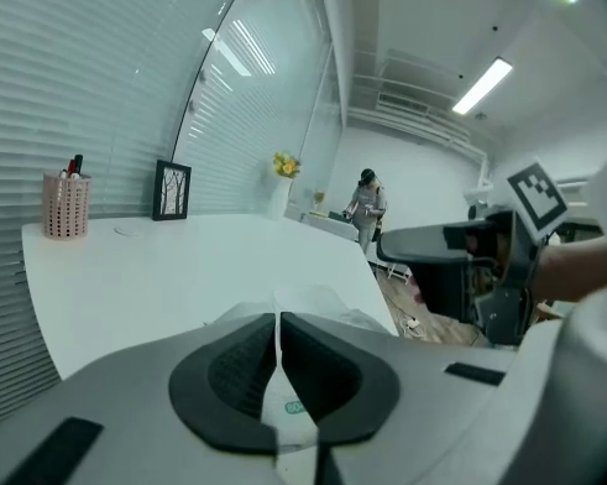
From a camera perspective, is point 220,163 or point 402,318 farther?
point 402,318

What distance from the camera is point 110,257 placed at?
0.180 metres

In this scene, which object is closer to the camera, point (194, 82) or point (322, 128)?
point (194, 82)

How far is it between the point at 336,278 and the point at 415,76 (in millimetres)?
3626

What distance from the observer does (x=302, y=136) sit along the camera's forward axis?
1266 millimetres

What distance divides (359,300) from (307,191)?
68.96 inches

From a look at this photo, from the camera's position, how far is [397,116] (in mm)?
2697

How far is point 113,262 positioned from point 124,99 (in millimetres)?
330

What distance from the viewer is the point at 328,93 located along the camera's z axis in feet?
5.005

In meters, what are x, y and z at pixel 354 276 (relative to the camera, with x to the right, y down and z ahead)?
(0.134, 0.090, 0.487)

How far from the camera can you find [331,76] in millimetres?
1452

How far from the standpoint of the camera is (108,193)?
25.7 cm

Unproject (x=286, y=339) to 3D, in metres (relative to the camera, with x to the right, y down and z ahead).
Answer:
(-0.009, 0.055, 0.099)

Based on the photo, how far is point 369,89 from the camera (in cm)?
270.2

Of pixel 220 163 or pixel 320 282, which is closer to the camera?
pixel 320 282

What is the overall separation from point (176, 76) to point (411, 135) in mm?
3998

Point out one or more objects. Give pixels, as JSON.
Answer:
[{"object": "pack", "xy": [341, 317]}]

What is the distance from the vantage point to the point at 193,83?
333 millimetres
